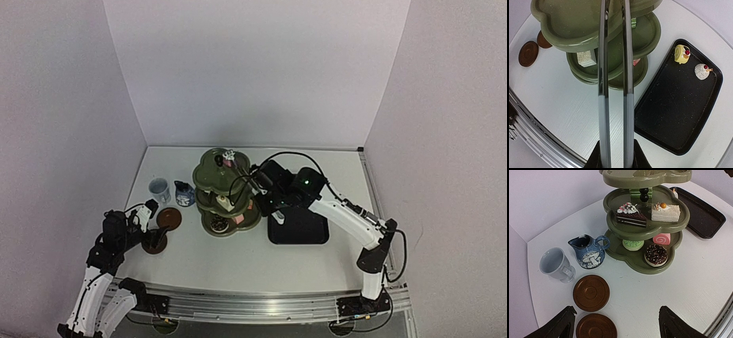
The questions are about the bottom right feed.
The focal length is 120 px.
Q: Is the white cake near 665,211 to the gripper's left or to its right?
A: From what I can see, right.
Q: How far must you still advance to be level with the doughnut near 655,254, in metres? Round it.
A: 0.23 m ahead.
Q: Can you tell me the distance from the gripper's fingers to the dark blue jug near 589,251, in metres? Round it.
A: Roughly 0.25 m.
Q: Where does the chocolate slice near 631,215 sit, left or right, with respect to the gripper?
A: I'd say right.
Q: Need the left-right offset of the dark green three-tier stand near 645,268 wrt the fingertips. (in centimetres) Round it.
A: From here, 8 cm right.
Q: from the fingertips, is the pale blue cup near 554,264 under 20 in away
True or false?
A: True.
